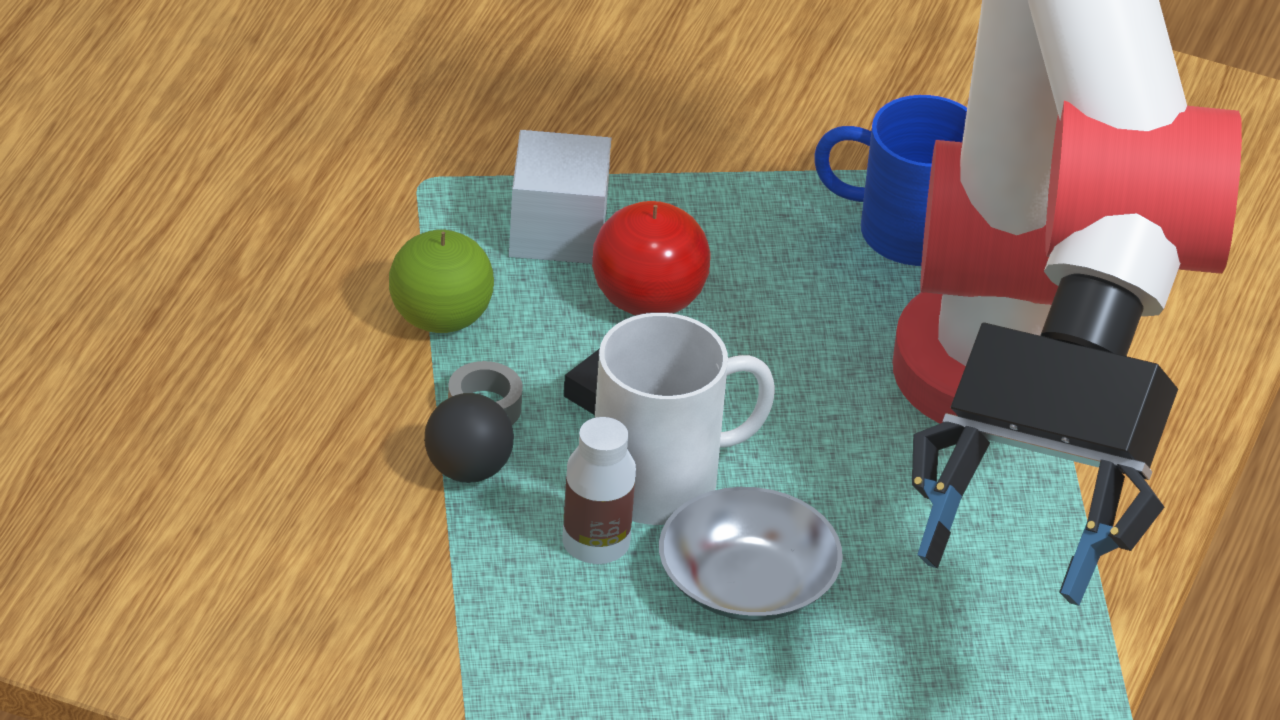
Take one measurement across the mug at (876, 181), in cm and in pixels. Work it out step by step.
Physical size ≈ 9.5 cm
Endpoints: (861, 230), (904, 97)
Size in the image = √((904 − 861)² + (230 − 97)²) = 140 px
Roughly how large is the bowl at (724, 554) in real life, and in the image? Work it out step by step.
Physical size ≈ 11.3 cm
Endpoints: (660, 554), (841, 554)
Size in the image = 841 − 660 = 181 px
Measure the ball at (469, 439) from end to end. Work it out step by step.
Physical size ≈ 5.6 cm
Endpoints: (469, 393), (469, 482)
Size in the image = 482 − 393 = 89 px
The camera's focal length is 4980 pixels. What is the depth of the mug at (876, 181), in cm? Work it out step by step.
Distance from the camera = focal length × physical size / size in the image = 4980 × 9.5 / 140 = 337.9 cm
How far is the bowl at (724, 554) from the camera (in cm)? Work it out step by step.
Distance from the camera = focal length × physical size / size in the image = 4980 × 11.3 / 181 = 310.9 cm
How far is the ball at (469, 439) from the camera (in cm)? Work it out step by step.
Distance from the camera = focal length × physical size / size in the image = 4980 × 5.6 / 89 = 313.3 cm
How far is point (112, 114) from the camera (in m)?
3.414
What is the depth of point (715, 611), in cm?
305.7
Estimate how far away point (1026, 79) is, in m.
3.030
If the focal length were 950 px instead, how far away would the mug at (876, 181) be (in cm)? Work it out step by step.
Distance from the camera = focal length × physical size / size in the image = 950 × 9.5 / 140 = 64.5 cm
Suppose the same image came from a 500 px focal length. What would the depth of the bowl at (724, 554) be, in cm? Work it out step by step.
Distance from the camera = focal length × physical size / size in the image = 500 × 11.3 / 181 = 31.2 cm
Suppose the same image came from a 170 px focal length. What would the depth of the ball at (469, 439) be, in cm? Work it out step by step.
Distance from the camera = focal length × physical size / size in the image = 170 × 5.6 / 89 = 10.7 cm
